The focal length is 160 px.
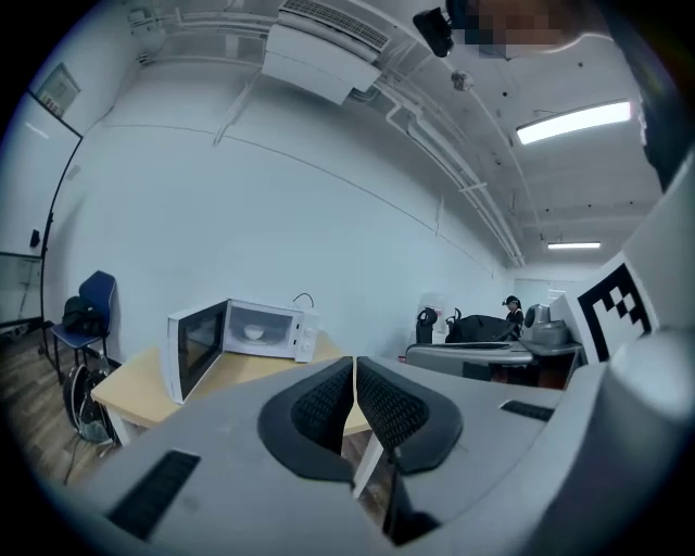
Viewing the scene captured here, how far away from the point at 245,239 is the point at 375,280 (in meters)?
1.15

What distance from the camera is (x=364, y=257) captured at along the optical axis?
4.897ft

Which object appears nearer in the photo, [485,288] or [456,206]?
[456,206]

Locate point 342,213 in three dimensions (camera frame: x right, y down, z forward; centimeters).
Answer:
(-6.3, -55.3, 137.5)

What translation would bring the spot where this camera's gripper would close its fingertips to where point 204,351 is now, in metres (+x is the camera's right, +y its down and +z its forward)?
(-0.474, 0.187, 0.288)

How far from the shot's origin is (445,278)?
209.6 cm

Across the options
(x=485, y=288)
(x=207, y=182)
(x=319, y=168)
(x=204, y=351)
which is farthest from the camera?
(x=485, y=288)

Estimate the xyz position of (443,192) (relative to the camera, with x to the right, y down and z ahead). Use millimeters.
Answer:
(1371, -1231, 2058)

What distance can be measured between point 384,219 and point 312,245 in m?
0.80

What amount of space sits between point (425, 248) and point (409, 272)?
1.304 feet

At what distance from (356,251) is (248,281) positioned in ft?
3.02

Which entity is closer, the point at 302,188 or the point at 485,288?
the point at 302,188

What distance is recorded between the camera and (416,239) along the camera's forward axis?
5.907 ft

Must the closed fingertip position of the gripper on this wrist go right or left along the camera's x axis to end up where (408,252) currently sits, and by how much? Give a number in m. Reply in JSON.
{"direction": "right", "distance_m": 0.646}

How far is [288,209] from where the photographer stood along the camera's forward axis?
3.828ft

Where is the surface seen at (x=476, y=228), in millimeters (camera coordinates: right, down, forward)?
(2382, -909, 2584)

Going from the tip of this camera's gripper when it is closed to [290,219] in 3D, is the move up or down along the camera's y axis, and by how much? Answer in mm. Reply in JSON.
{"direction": "up", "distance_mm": 490}

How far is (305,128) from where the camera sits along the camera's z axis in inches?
45.87

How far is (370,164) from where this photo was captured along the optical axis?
148.4cm

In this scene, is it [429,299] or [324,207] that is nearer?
[324,207]

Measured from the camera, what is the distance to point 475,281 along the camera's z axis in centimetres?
257.2

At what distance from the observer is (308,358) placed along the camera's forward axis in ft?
2.28

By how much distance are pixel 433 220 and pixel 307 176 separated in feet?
5.31

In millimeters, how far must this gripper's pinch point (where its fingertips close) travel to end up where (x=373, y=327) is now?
1541

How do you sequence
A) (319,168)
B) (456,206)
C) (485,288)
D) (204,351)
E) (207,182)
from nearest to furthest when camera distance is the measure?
(204,351)
(207,182)
(319,168)
(456,206)
(485,288)

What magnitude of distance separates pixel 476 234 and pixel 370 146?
248.5cm

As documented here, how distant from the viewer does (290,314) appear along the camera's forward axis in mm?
686
